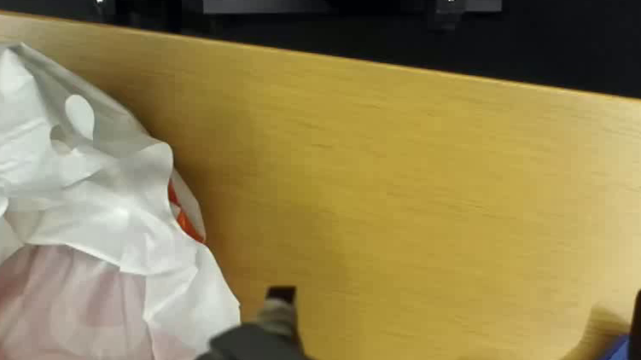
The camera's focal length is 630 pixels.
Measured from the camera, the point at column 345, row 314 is 406 millimeters away.
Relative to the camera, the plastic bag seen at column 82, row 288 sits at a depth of 419 millimeters.
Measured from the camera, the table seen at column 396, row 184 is 394 millimeters away.
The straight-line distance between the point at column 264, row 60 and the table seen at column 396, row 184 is 112 millimeters.
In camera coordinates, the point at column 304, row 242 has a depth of 404 millimeters.
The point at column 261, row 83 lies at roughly 395 millimeters from the camera.
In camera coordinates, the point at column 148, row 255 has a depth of 374 millimeters.
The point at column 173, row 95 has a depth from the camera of 402 millimeters.
